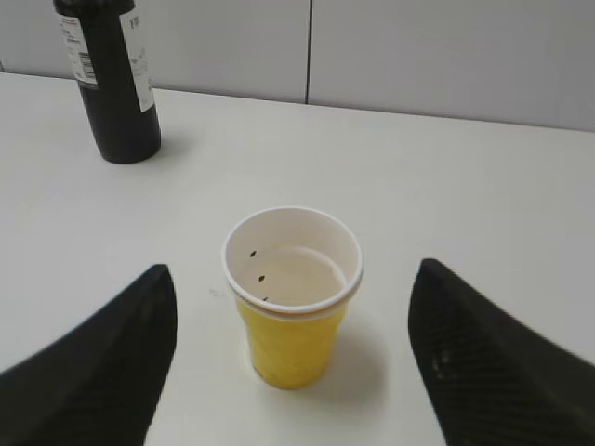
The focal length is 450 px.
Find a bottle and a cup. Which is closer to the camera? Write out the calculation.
Bottle: at (99, 28), depth ≈ 34.3 cm
Cup: at (292, 259), depth ≈ 26.0 cm
Depths: 26.0 < 34.3
Answer: cup
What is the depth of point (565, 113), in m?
0.48
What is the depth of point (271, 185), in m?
0.40
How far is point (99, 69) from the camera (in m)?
0.36
